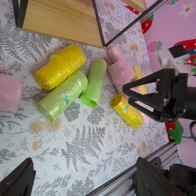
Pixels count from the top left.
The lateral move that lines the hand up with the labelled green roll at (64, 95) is 5.4 centimeters to the left.
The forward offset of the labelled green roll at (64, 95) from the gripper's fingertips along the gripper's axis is 17.9 centimeters.
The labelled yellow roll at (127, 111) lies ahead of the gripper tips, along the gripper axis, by 26.5 centimeters.
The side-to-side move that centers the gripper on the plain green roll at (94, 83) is 2.0 centimeters to the right.
